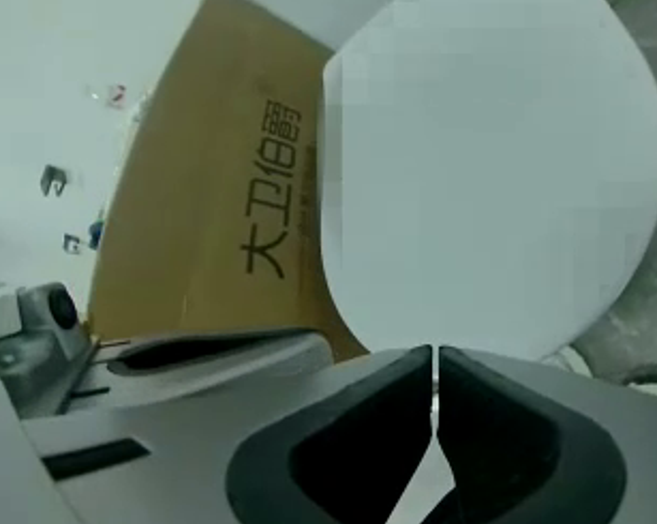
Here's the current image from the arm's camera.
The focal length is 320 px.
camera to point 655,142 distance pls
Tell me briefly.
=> The estimated depth of point 655,142 from the camera is 109 mm.
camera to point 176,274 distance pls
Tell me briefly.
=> The estimated depth of point 176,274 from the camera is 462 mm.
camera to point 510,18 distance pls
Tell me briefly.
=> The estimated depth of point 510,18 from the camera is 185 mm.
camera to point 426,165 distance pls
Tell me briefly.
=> The estimated depth of point 426,165 from the camera is 258 mm.
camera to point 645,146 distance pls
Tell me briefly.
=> The estimated depth of point 645,146 from the camera is 115 mm.
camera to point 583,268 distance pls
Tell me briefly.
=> The estimated depth of point 583,268 from the camera is 152 mm.
